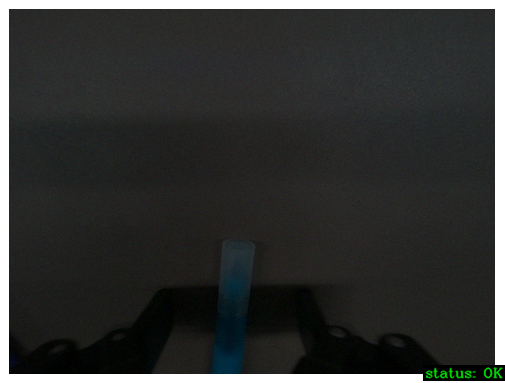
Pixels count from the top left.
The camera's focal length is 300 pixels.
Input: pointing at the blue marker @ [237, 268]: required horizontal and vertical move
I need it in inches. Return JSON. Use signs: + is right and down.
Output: {"right_in": 0.1, "down_in": -1.1}
